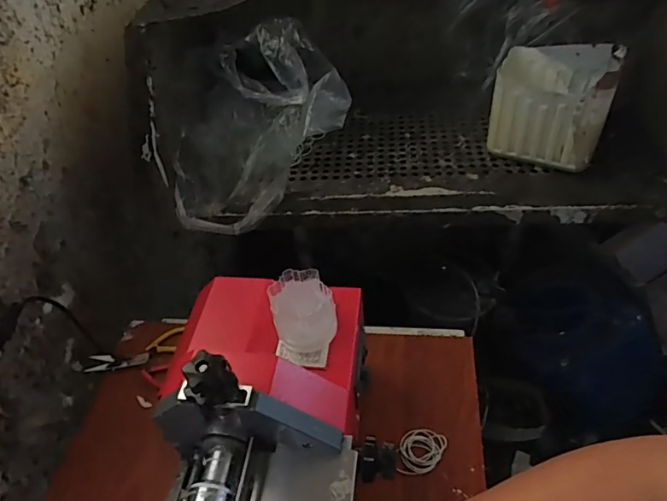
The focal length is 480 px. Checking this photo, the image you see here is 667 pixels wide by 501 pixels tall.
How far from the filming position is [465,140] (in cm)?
104.1

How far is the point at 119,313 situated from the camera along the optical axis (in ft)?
3.382

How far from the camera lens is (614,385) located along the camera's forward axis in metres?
1.132

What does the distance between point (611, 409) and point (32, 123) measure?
4.526 feet

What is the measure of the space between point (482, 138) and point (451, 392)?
563 mm

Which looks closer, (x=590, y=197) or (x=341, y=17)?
(x=590, y=197)

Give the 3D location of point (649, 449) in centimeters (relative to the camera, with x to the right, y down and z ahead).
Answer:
(20.8, 13.1, 31.7)

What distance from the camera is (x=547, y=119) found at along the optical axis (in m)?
0.860

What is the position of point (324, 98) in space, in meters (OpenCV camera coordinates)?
(-0.014, -0.257, 0.817)

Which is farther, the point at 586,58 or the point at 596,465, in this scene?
the point at 586,58

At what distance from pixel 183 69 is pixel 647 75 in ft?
2.942

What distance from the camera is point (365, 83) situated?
3.896 ft

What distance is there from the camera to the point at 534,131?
0.893m

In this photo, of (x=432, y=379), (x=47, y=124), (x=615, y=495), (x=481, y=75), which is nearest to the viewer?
(x=615, y=495)

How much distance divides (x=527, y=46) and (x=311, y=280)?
2.168 feet

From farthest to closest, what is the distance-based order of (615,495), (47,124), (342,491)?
(47,124) > (342,491) > (615,495)

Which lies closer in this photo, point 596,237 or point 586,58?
point 586,58

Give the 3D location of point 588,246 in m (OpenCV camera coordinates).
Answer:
(0.610, -0.009, 1.155)

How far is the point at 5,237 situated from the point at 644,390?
4.463 feet

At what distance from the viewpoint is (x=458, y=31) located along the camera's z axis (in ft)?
3.300

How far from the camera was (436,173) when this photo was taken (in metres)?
0.967

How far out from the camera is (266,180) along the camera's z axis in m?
0.946

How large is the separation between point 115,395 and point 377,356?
427mm
